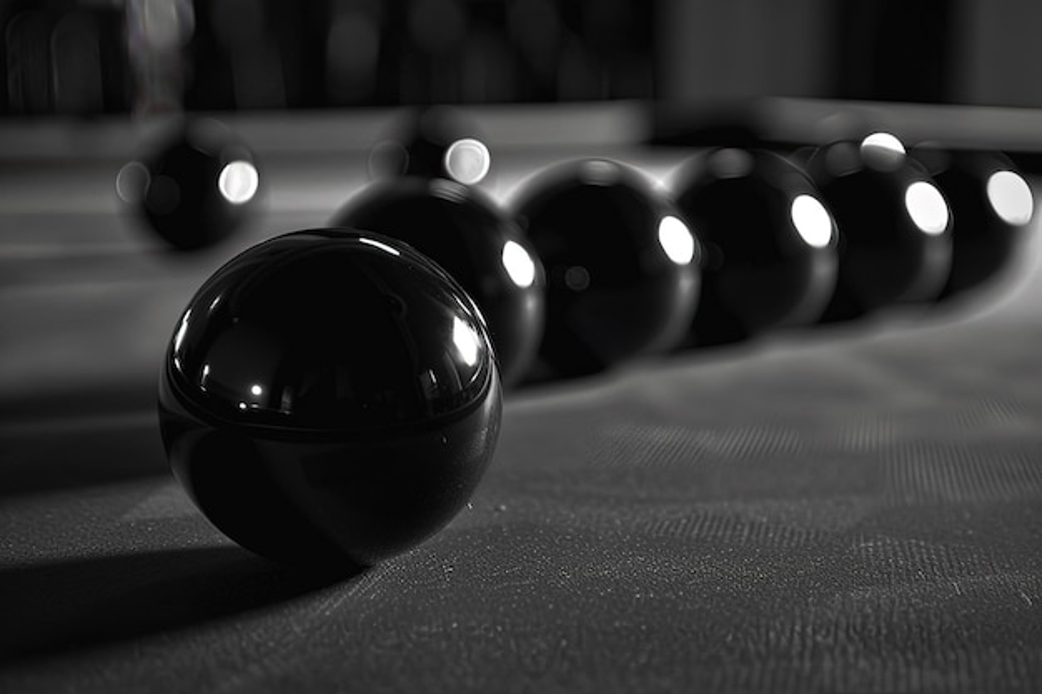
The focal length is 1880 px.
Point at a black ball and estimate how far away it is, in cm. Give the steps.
Location: (328, 400)
Edge pixels: (165, 446), (491, 350)
Span in the image = √((491 − 165)² + (446 − 350)²) = 340 px
True span ≈ 5.7 cm
Depth = focal length × true span ÷ span in the image = 1880 × 5.7 ÷ 340 = 31.5 cm
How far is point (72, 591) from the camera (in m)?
0.323
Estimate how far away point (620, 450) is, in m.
0.399
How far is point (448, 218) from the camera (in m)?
0.414
